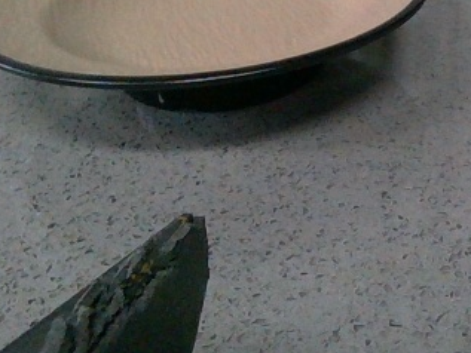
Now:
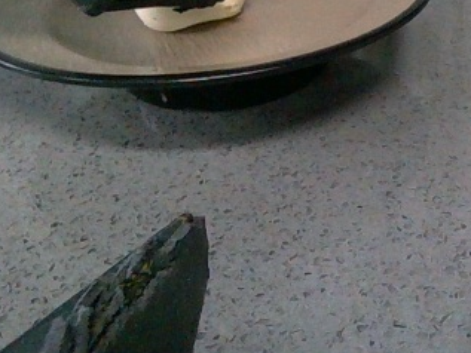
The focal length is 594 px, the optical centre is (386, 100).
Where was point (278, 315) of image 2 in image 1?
[275, 315]
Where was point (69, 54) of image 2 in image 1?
[65, 55]
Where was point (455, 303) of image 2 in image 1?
[450, 302]
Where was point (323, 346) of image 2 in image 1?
[319, 345]
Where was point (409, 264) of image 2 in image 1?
[405, 264]
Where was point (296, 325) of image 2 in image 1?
[292, 325]
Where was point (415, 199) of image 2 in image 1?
[411, 199]
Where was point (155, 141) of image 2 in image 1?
[152, 142]
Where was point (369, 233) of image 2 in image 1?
[365, 233]
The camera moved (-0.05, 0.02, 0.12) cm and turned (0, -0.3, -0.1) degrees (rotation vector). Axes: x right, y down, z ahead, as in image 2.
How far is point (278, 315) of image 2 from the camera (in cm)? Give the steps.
In image 1: (275, 315)
Lens distortion: small
Without the rotation = (275, 315) rotated by (0, 0.3, 0.1) degrees = (278, 315)
Shift in x = 278 − 278 = 0 px, too small to triangulate
Estimated depth ≈ 17.8 cm
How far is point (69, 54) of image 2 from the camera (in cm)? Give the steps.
In image 1: (65, 55)
Lens distortion: small
Without the rotation = (65, 55) rotated by (0, 0.3, 0.1) degrees = (69, 55)
Shift in y = 55 − 54 = 1 px, too small to triangulate
Estimated depth ≈ 26.4 cm
